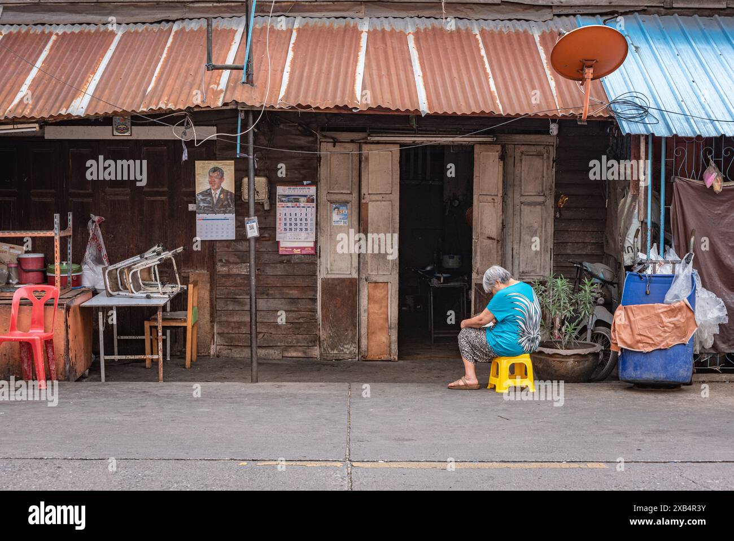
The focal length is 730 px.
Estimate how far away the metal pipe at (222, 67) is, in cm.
788.3
